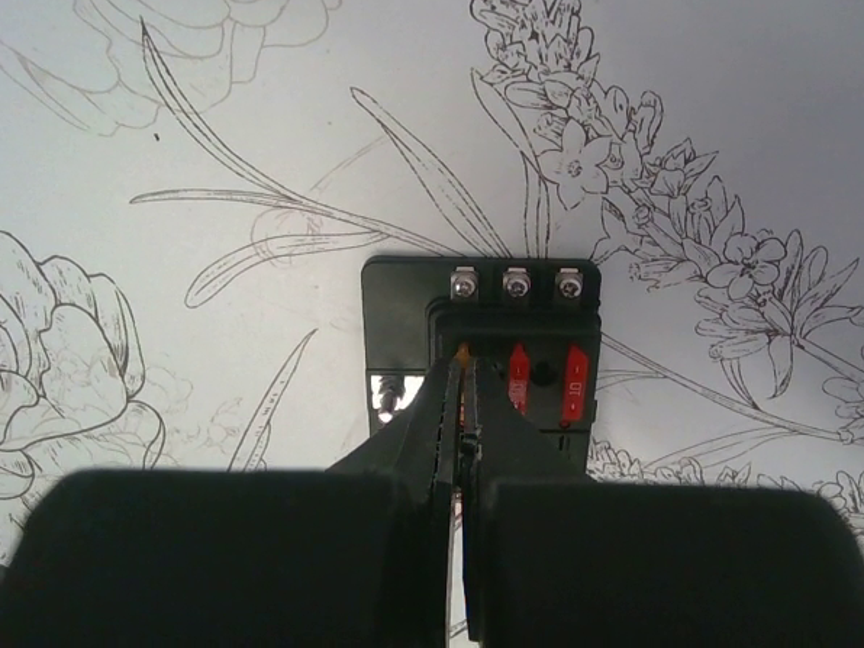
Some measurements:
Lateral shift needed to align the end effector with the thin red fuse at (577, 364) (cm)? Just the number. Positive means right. 3.6
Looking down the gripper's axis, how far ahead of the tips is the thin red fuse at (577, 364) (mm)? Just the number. 7
